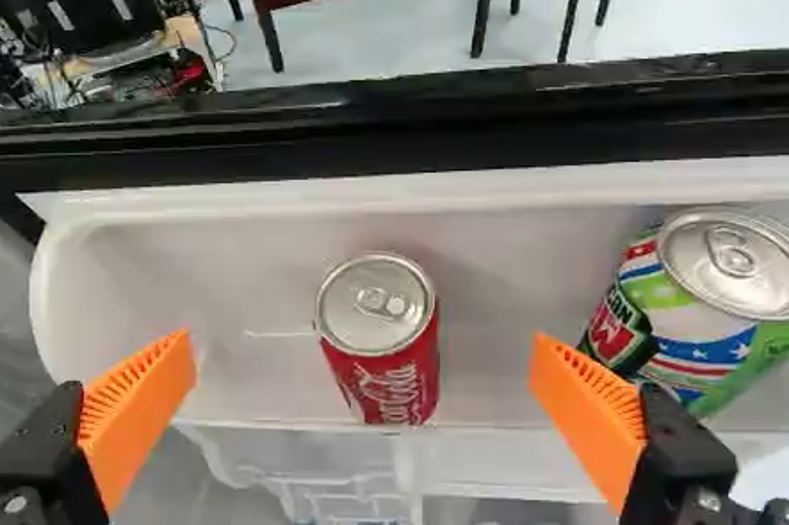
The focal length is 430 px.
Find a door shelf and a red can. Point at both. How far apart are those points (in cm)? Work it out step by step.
Door shelf: at (228, 203), depth ≈ 18.6 cm
Red can: at (382, 360), depth ≈ 17.3 cm
Difference in the image plane ≈ 9.3 cm
Depth difference = 18.6 − 17.3 = 1.3 cm
Straight-line distance = √(difference in the image plane² + depth difference²) = √(9.3² + 1.3²) = 9.4 cm
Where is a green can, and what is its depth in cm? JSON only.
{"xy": [720, 319], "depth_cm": 14.7}
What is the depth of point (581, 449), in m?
0.143
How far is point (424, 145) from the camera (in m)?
0.165
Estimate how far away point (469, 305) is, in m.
0.249
